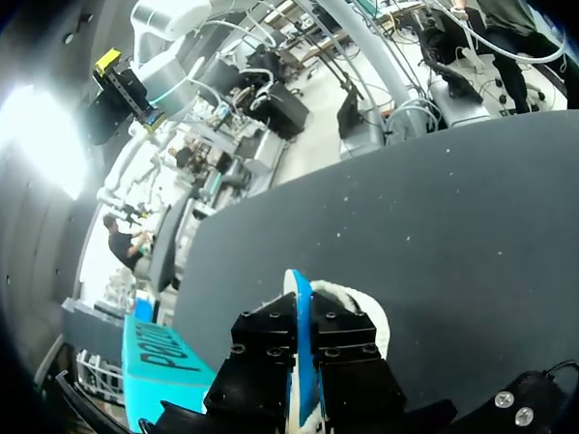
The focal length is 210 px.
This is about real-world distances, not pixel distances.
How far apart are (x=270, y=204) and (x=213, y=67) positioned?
2.005 meters

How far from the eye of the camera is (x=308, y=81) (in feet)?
9.049

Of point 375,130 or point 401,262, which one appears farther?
point 375,130

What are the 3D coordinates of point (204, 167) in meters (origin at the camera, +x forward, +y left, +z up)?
(3.431, 1.555, 0.898)

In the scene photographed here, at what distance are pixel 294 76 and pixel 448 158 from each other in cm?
422.3

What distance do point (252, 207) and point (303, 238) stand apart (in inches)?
6.84

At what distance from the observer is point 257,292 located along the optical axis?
26.6 centimetres

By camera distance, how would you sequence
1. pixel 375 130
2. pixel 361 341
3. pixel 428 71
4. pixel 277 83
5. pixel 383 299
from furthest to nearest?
1. pixel 277 83
2. pixel 428 71
3. pixel 375 130
4. pixel 383 299
5. pixel 361 341

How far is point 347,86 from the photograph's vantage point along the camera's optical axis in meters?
1.035

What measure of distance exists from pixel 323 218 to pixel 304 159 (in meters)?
1.629

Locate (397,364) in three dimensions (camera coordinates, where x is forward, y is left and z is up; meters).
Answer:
(0.108, -0.080, -0.112)

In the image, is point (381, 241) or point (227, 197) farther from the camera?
point (227, 197)

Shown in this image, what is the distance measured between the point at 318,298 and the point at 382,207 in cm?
12.6

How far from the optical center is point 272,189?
14.36 inches

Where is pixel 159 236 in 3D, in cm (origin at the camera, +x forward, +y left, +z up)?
(179.0, 134.7, -18.7)

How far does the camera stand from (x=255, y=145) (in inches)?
75.67

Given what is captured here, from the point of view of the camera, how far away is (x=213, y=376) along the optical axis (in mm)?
235

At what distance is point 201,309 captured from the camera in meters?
0.376

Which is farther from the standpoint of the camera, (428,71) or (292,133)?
(292,133)

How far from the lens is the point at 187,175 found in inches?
128.39

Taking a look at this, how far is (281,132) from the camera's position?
83.59 inches

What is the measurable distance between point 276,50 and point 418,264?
13.754 feet

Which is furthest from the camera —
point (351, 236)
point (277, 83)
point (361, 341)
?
point (277, 83)
